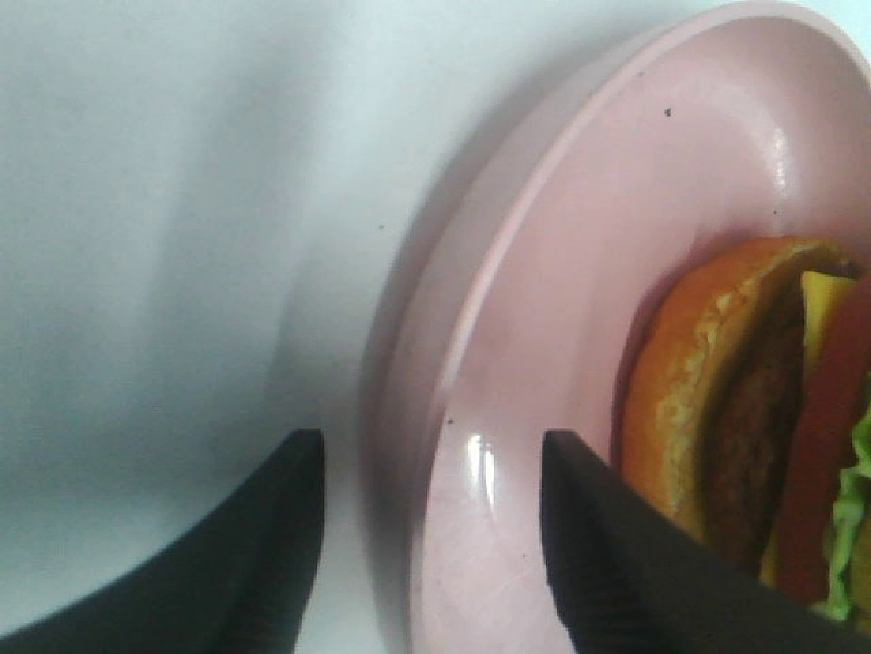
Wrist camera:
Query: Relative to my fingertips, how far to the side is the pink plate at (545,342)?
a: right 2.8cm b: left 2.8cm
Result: a
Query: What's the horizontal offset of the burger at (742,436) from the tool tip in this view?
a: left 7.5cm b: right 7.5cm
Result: b
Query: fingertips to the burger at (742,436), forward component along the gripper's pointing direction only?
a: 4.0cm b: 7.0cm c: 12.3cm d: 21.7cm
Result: a
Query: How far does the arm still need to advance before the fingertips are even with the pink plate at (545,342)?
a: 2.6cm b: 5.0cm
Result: b
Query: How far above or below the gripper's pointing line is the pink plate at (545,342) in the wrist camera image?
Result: Up 0.3cm
